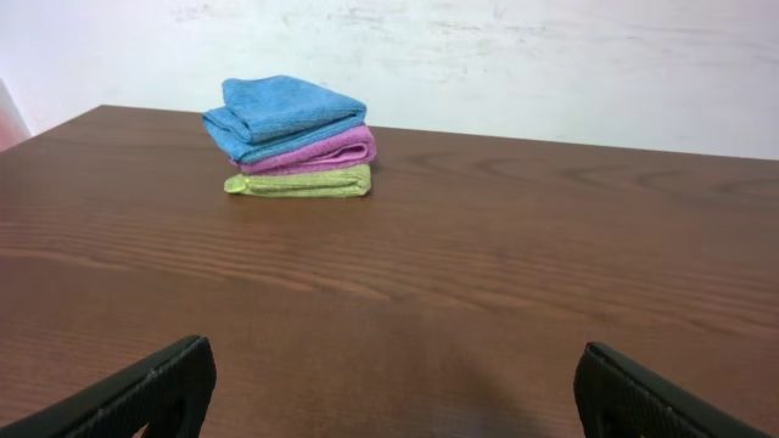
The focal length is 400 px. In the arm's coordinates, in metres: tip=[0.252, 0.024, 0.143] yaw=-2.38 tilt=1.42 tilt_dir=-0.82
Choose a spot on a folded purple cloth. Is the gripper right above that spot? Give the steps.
Folded purple cloth: at (323, 151)
Spot straight below the gripper: below the picture
Gap right in the picture ~ -0.070 m
Gap up in the picture ~ 0.338 m
Picture right, in the arm's axes = (cos(yaw), sin(yaw)) = (cos(-2.38), sin(-2.38)) = (-0.724, -0.690)
Picture up, in the arm's axes = (-sin(yaw), cos(yaw)) = (0.690, -0.724)
Move = gap right * picture right + gap up * picture up = -0.070 * (-0.724, -0.690) + 0.338 * (0.690, -0.724) = (0.284, -0.196) m
Goal = tip + move = (0.252, 0.024) + (0.284, -0.196) = (0.536, -0.172) m
Length of the move = sqrt(0.284**2 + (-0.196)**2) = 0.345 m
Lined up (within 0.02 m)? 0.345 >= 0.02, so no
